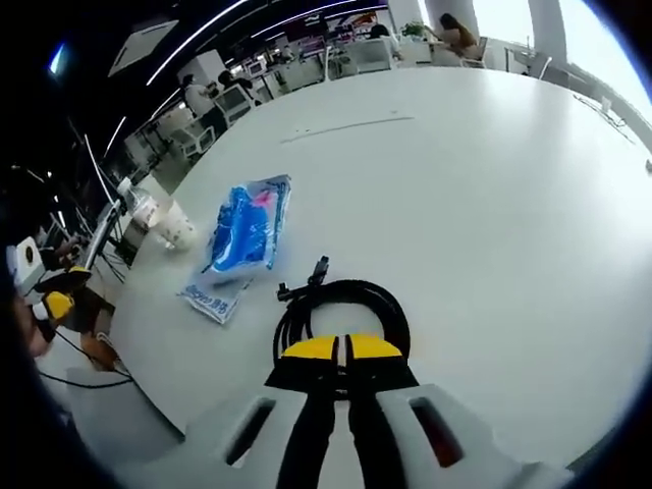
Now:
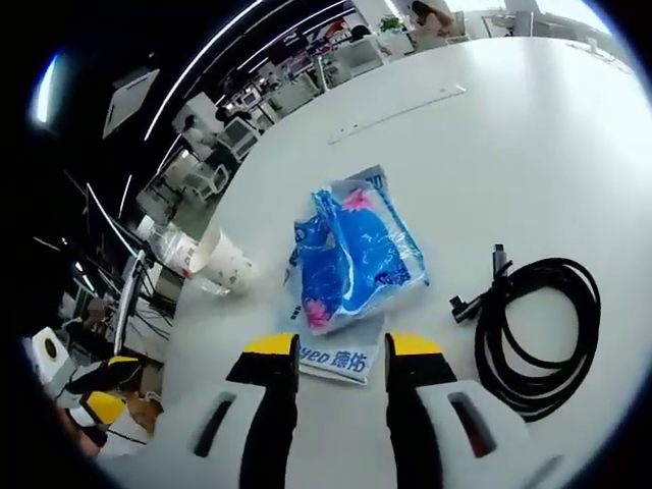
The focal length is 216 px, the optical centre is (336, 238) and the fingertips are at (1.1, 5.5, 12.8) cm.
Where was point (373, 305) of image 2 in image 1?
[233, 272]
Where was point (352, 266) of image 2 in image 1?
[232, 244]
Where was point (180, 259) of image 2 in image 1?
[144, 215]
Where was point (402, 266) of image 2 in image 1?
[263, 253]
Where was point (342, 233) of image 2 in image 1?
[238, 222]
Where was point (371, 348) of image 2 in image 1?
[231, 301]
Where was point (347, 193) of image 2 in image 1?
[259, 191]
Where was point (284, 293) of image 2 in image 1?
[205, 255]
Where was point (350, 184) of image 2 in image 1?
[262, 186]
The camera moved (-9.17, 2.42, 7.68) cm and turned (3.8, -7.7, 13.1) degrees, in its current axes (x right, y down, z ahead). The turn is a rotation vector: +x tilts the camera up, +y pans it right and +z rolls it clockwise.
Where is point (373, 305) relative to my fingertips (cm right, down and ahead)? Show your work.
Same point in image 1: (233, 272)
Lens distortion: too large to triangulate
Depth ≈ 14.3 cm
Right of the camera ≈ 2.6 cm
Down from the camera ≈ 4.7 cm
From the fingertips = (right, down, depth) - fingertips = (2.6, 4.7, 14.3) - (1.1, 5.5, 12.8) = (1.5, -0.8, 1.5) cm
Would closing now pinch that exact spot? no
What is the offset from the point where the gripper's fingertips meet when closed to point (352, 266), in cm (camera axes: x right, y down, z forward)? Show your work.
Same point in image 1: (232, 244)
Lens distortion: too large to triangulate
Depth ≈ 16.1 cm
Right of the camera = (x - centre x) · depth / focal length = (352 - 336) · 16.1 / 216 = 1.2 cm
Down from the camera = (y - centre y) · depth / focal length = (266 - 238) · 16.1 / 216 = 2.1 cm
From the fingertips = (right, down, depth) - fingertips = (1.2, 2.1, 16.1) - (1.1, 5.5, 12.8) = (0.1, -3.4, 3.3) cm
Would closing now pinch that exact spot? no
